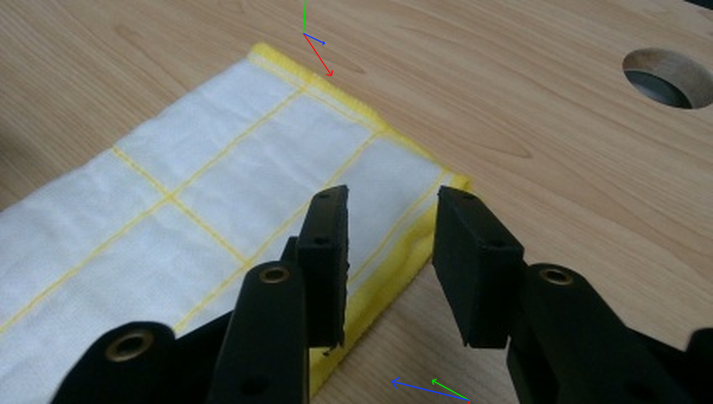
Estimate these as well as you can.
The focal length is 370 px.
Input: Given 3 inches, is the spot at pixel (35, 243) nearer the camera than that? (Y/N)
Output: N
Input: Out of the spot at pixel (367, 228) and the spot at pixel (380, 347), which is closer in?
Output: the spot at pixel (380, 347)
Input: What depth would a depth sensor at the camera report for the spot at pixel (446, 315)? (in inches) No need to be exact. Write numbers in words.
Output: five inches
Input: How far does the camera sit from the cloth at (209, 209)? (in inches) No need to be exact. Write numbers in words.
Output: six inches
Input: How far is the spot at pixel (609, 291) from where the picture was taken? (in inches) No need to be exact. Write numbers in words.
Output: six inches
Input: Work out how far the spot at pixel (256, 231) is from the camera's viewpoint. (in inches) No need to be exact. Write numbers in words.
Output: six inches
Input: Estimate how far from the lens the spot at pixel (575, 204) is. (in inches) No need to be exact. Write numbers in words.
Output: six inches
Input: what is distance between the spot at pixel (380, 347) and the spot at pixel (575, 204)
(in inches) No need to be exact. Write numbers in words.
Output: four inches
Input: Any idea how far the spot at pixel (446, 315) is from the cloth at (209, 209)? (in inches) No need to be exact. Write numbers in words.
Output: four inches
